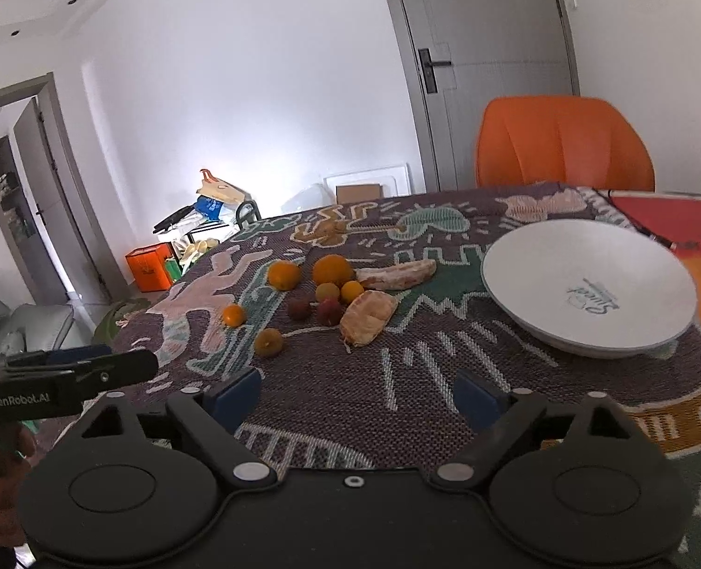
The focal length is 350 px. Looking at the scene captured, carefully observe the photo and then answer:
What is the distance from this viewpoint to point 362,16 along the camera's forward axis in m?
1.330

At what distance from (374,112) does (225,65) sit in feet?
2.967

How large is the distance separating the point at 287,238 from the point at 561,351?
0.437 meters

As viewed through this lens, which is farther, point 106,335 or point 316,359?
point 106,335

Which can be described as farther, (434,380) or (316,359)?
(316,359)

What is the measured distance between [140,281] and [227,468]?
2.890 m

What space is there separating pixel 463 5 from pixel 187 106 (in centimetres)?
165.7

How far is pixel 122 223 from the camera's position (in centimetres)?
231.7

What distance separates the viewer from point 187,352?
0.341 metres

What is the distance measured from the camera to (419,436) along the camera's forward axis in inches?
7.95

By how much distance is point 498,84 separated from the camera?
1369 mm

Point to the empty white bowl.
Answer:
(633,339)

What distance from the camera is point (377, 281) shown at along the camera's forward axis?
0.358 meters

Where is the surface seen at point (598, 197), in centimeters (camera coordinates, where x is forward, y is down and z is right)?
(43.1, -13.8, 38.7)

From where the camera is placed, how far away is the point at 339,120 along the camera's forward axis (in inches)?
65.31

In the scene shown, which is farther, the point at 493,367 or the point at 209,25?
the point at 209,25

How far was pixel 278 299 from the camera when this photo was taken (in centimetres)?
39.0

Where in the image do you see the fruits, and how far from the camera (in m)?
[328,290], 0.348 m

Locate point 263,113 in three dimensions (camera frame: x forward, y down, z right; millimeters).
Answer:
(1714, -942, -481)
